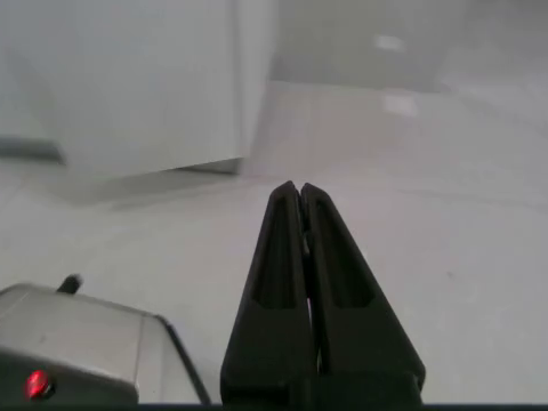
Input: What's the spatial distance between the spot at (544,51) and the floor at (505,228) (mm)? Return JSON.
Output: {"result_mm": 1057}
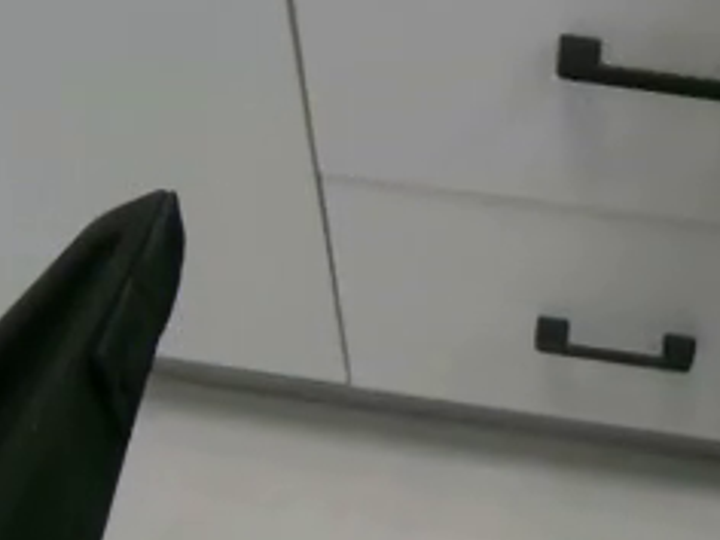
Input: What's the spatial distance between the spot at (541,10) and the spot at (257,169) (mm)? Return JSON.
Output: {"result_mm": 204}
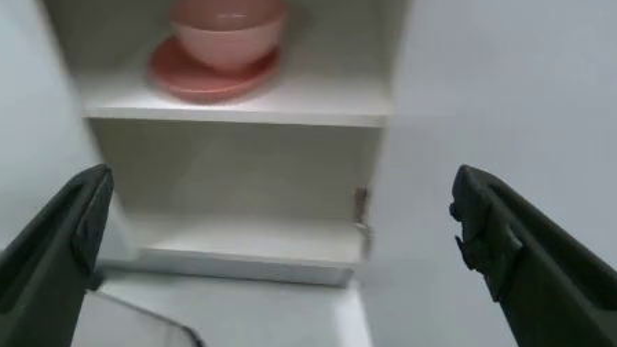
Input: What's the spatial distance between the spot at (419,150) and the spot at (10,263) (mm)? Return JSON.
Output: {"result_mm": 400}
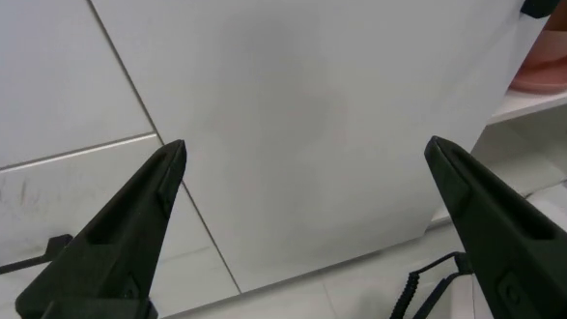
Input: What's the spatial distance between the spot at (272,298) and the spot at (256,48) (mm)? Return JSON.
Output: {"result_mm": 581}
